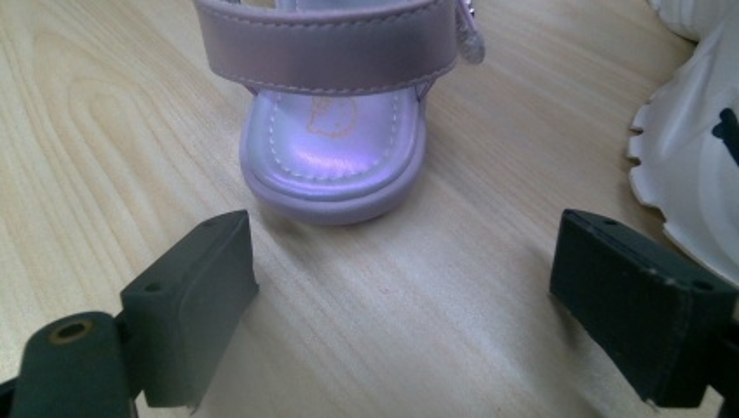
Tell me the distance from the viewpoint to the spot at column 406, row 121. Use inches. Tell me briefly. Somewhere near 4.2 inches.
Compute the norm of the vector from the spot at column 75, row 49 to the spot at column 419, row 342. Use inches. Tell me briefly. 6.7 inches
how much further back is the spot at column 647, row 190 compared to the spot at column 274, row 25
Use inches. Answer in a sentence. The gap is 1.7 inches.
